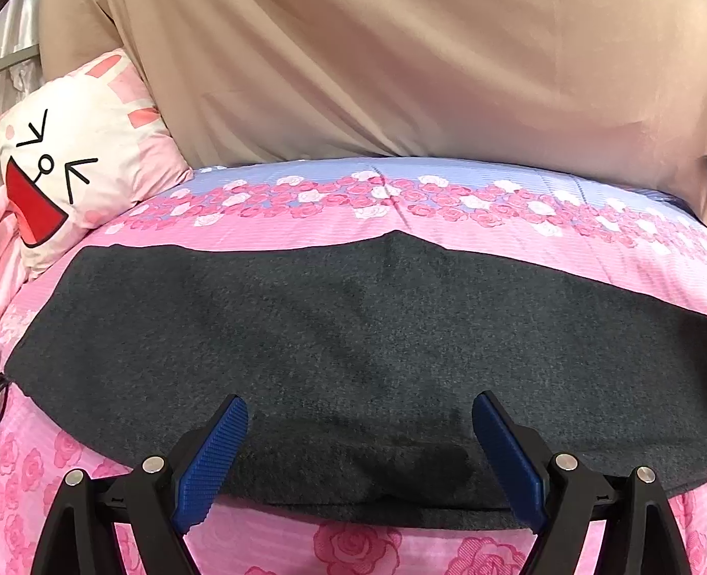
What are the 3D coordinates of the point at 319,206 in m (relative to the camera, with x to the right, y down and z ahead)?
(-0.038, -0.092, 0.347)

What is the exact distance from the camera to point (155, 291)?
20.1 centimetres

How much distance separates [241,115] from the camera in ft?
1.459

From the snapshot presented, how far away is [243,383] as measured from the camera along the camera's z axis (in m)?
0.153

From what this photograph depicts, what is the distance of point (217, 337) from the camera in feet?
0.573

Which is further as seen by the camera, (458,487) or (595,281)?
(595,281)

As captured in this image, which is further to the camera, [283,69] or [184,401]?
[283,69]

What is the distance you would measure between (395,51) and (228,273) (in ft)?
1.099

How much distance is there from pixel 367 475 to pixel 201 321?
13.8 centimetres

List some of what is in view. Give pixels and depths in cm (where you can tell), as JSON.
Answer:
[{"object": "rabbit-face pillow", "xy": [73, 174]}, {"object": "pink rose bedsheet", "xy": [359, 557], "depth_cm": 9.5}]

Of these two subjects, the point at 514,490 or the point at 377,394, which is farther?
the point at 377,394

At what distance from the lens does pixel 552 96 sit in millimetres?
299

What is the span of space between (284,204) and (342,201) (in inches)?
2.71

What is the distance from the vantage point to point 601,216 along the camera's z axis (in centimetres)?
32.5

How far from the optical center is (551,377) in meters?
0.149

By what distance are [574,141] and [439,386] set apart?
1.438ft

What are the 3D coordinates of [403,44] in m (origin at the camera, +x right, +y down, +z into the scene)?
(0.058, -0.303, 0.302)

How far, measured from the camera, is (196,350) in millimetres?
167
